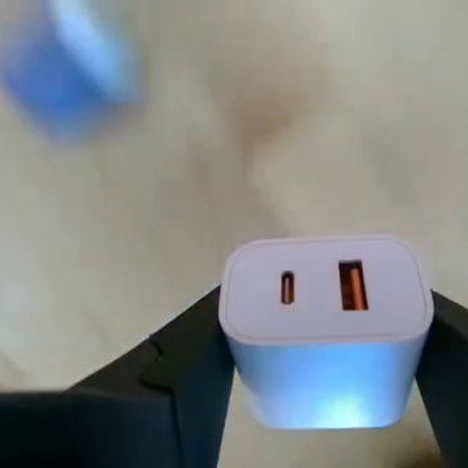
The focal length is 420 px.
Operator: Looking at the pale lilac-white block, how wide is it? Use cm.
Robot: 4 centimetres
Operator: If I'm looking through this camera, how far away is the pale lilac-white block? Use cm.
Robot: 8 centimetres
